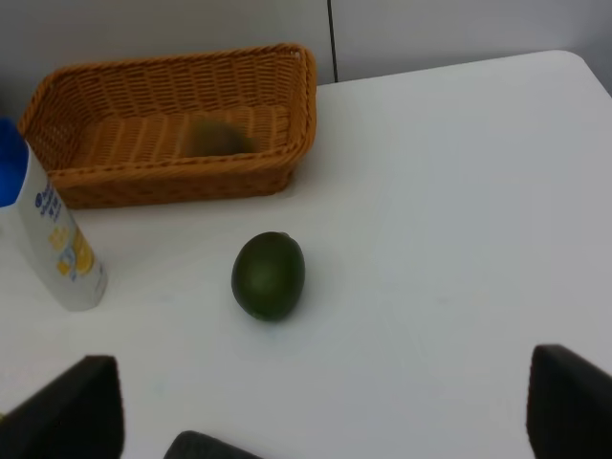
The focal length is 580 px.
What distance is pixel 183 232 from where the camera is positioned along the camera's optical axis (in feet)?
1.752

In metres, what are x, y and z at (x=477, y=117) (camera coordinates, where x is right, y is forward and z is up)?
(0.172, 0.594, 0.115)

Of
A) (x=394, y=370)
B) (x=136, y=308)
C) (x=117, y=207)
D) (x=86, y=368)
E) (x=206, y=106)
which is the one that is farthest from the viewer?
(x=206, y=106)

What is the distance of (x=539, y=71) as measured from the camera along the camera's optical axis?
63.3 centimetres

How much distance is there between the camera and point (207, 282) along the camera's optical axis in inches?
19.42

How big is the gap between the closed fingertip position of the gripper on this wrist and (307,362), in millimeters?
320

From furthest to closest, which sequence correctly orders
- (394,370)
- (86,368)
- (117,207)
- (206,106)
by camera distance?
(206,106) > (117,207) > (394,370) > (86,368)

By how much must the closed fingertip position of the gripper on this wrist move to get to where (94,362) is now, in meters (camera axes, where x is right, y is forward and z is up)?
(-0.042, -0.013, 0.006)

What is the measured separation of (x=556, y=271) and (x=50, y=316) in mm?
412

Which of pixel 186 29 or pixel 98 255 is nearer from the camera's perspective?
pixel 98 255

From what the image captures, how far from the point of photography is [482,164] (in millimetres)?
549

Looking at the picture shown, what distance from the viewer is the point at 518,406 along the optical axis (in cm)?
39.4

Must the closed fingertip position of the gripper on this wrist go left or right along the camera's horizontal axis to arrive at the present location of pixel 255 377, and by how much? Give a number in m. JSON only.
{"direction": "left", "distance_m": 0.041}

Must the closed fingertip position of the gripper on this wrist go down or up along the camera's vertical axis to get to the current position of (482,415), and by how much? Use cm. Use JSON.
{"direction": "down", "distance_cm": 9.4}

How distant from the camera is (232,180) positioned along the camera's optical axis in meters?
0.520

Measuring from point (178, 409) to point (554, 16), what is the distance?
0.550 meters

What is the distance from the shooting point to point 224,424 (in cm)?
40.9

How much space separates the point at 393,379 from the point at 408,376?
11mm

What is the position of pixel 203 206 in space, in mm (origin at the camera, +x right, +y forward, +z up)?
(-100, 554, 23)

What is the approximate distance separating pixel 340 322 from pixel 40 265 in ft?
0.739

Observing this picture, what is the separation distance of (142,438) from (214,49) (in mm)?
421

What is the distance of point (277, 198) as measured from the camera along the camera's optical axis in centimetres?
55.0

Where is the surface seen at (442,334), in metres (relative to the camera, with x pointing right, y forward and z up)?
(0.100, 0.436, -0.077)

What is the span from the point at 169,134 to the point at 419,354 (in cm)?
36.3

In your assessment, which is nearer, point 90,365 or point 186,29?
point 90,365

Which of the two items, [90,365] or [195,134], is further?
[195,134]

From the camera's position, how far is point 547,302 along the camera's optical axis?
44.4cm
